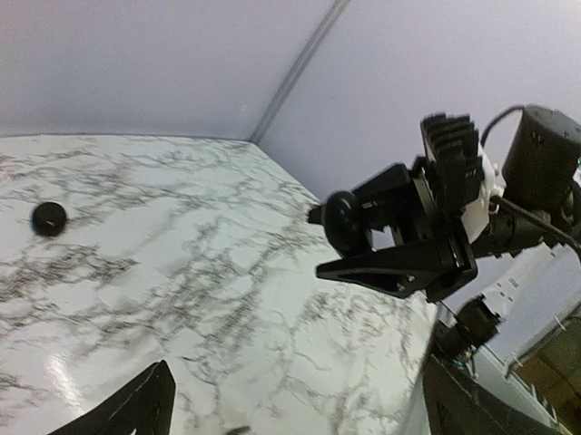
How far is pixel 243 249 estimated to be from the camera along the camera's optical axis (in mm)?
481

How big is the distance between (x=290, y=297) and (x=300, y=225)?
22.4cm

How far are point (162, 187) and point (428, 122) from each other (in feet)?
1.510

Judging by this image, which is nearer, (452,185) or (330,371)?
(452,185)

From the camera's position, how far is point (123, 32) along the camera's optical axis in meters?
0.419

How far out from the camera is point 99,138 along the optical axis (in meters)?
0.488

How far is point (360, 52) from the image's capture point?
752mm

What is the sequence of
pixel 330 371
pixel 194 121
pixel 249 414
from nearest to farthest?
pixel 249 414 → pixel 330 371 → pixel 194 121

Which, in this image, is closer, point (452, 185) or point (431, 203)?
point (452, 185)

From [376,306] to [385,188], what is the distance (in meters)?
0.404

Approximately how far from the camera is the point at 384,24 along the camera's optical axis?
0.703 m

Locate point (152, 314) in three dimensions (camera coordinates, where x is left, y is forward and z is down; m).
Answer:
(0.157, 0.299, 0.099)

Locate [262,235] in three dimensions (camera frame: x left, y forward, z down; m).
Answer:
(0.059, 0.545, 0.020)

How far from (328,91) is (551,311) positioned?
86.4 centimetres

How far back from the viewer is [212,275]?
15.69 inches

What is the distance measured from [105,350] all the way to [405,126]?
2.532ft

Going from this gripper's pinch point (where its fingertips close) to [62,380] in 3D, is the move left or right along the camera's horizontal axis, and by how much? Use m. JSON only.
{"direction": "left", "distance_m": 0.203}

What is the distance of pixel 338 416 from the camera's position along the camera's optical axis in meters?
0.315

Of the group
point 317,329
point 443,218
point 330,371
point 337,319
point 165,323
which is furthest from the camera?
point 337,319

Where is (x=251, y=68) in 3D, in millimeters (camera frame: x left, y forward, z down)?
(116, 729, -408)

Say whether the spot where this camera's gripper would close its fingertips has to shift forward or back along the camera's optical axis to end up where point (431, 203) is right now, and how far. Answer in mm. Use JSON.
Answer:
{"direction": "forward", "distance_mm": 101}

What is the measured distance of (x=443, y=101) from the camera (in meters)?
0.671

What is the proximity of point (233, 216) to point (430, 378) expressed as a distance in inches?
18.98

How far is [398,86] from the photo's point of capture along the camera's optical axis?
0.719 metres

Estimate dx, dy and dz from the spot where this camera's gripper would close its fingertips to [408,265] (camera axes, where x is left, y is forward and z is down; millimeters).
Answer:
(-69, 88, -27)

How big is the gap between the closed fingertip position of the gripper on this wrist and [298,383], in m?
0.273

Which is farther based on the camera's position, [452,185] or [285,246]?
[285,246]
